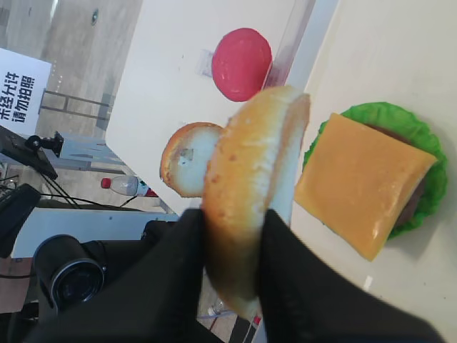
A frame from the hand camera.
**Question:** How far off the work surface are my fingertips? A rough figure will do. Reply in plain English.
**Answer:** I'd estimate 22 cm.

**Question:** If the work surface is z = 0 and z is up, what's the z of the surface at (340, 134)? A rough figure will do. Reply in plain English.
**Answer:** It's 5 cm up.

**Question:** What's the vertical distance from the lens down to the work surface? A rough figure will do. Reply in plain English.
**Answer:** The camera is at 31 cm.

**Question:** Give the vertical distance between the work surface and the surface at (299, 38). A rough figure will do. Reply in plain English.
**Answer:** It's 2 cm up.

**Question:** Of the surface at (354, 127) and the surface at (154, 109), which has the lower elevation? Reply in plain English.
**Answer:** It's the surface at (154, 109).

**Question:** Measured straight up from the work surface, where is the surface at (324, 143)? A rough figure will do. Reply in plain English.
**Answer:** It's 5 cm up.

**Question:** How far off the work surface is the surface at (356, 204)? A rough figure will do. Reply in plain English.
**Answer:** Its height is 6 cm.

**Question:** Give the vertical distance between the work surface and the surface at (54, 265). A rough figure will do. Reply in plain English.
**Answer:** It's 16 cm up.

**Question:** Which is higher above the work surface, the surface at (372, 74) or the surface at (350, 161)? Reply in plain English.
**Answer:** The surface at (350, 161) is higher.

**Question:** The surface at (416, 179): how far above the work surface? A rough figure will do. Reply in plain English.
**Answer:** Its height is 6 cm.

